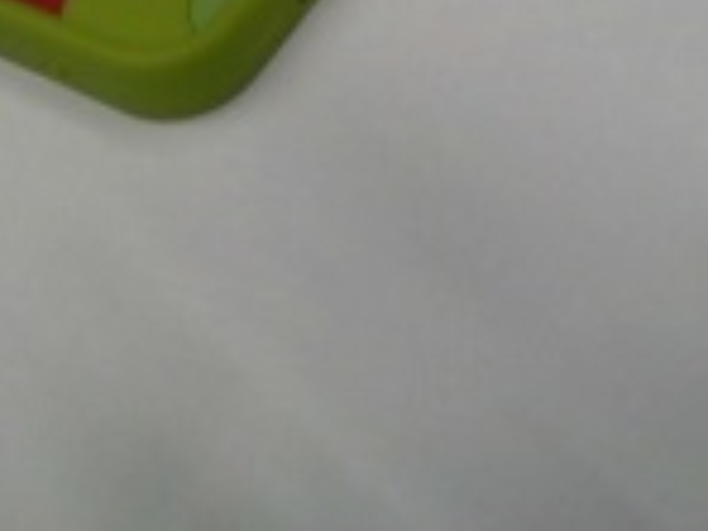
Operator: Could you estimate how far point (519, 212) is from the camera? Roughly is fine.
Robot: 16 centimetres
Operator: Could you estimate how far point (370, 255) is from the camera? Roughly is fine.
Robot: 16 centimetres
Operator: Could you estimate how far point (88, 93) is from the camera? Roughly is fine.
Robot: 18 centimetres
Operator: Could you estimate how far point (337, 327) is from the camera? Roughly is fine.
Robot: 15 centimetres
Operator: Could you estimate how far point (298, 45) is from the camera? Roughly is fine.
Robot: 18 centimetres
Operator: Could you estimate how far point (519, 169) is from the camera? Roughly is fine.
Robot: 16 centimetres
